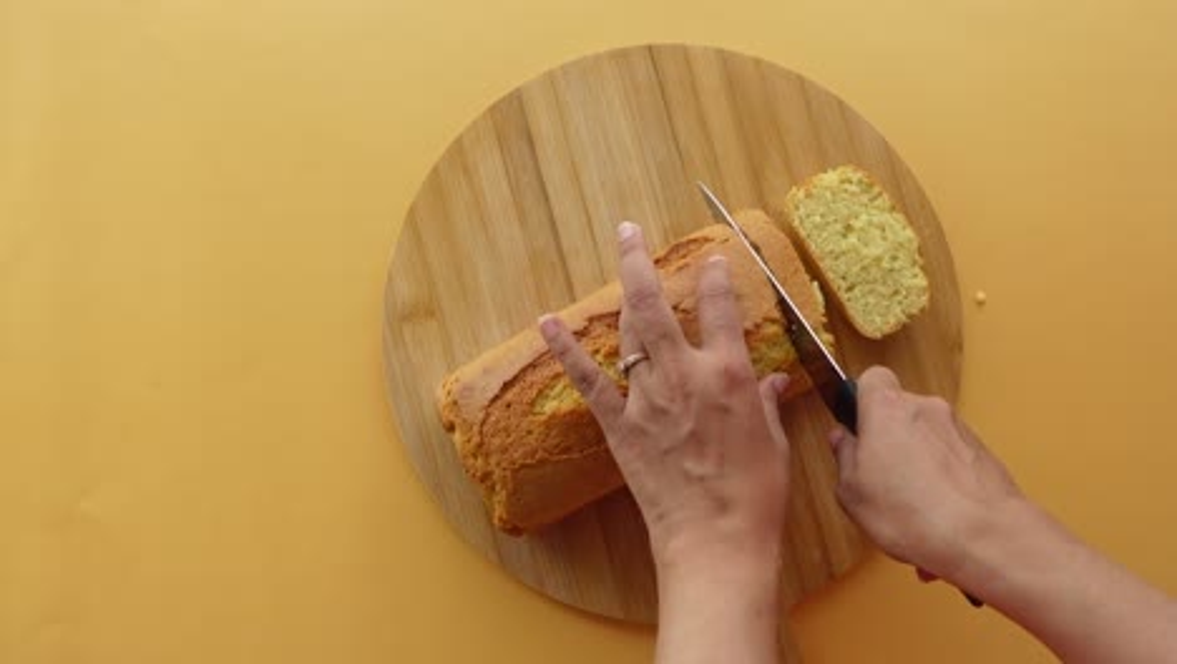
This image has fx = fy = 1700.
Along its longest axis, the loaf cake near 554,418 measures 19.7 centimetres.
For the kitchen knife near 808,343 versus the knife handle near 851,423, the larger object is the kitchen knife.
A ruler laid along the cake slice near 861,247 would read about 9.0 centimetres.
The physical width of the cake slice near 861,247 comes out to 5.5 centimetres.
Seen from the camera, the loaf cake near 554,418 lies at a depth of 84.4 centimetres.
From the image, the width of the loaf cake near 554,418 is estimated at 9.1 centimetres.
